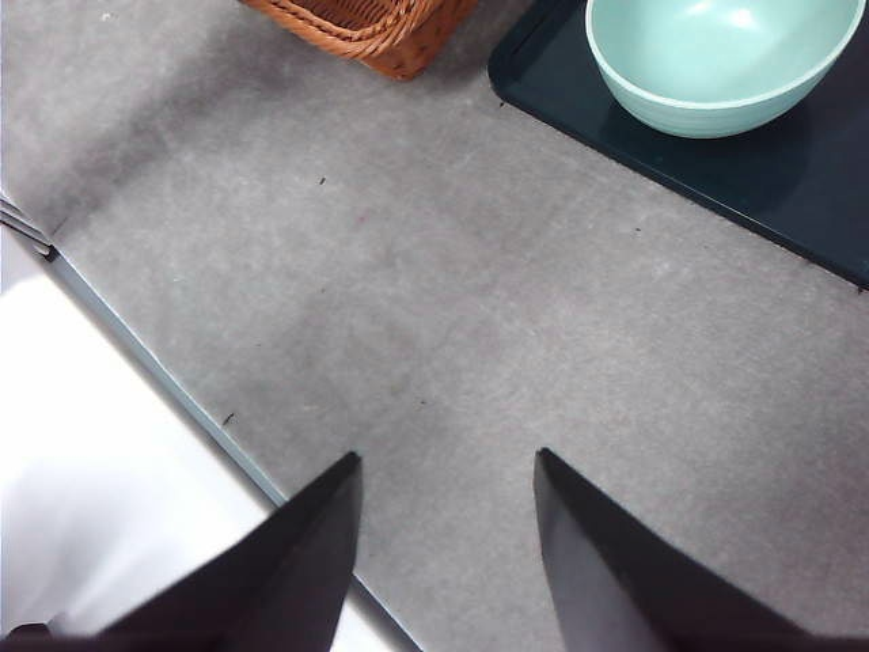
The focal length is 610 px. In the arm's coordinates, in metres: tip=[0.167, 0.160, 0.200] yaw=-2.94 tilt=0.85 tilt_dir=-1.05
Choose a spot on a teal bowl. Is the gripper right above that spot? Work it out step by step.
Teal bowl: at (698, 68)
Going straight down, the gripper lands at: (572, 544)
Gap right in the picture ≈ 0.087 m
Gap up in the picture ≈ 0.242 m
Picture right, in the arm's axes = (cos(yaw), sin(yaw)) = (cos(-2.94), sin(-2.94)) = (-0.980, -0.200)
Picture up, in the arm's axes = (-sin(yaw), cos(yaw)) = (0.200, -0.980)
Move = gap right × picture right + gap up × picture up = 0.087 × (-0.980, -0.200) + 0.242 × (0.200, -0.980) = (-0.037, -0.255) m
Target = tip + move = (0.167, 0.160) + (-0.037, -0.255) = (0.130, -0.095) m
Length of the move = √((-0.037)² + (-0.255)²) = 0.258 m
Lined up (within 0.02 m)? 0.258 ≥ 0.02, so no
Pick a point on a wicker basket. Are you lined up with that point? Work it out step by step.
Wicker basket: at (397, 37)
Going straight down, the gripper lands at: (572, 544)
Gap right in the picture ≈ -0.066 m
Gap up in the picture ≈ 0.255 m
Picture right, in the arm's axes = (cos(yaw), sin(yaw)) = (cos(-2.94), sin(-2.94)) = (-0.980, -0.200)
Picture up, in the arm's axes = (-sin(yaw), cos(yaw)) = (0.200, -0.980)
Move = gap right × picture right + gap up × picture up = -0.066 × (-0.980, -0.200) + 0.255 × (0.200, -0.980) = (0.116, -0.237) m
Target = tip + move = (0.167, 0.160) + (0.116, -0.237) = (0.283, -0.077) m
Length of the move = √(0.116² + (-0.237)²) = 0.264 m
Lined up (within 0.02 m)? 0.264 ≥ 0.02, so no
